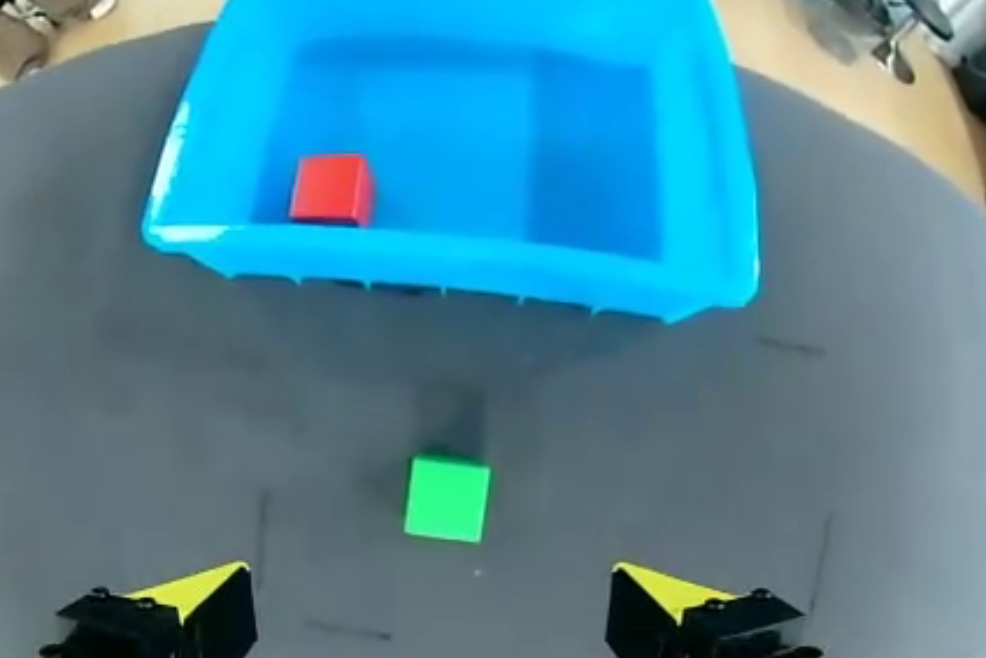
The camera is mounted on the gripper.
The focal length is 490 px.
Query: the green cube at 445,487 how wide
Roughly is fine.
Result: Close to 3 centimeters.
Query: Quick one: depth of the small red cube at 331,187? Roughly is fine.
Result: 19 centimeters or so.
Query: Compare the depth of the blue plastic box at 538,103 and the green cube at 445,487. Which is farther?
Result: That's the blue plastic box.
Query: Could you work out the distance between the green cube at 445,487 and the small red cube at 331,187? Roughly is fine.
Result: Approximately 13 centimeters.
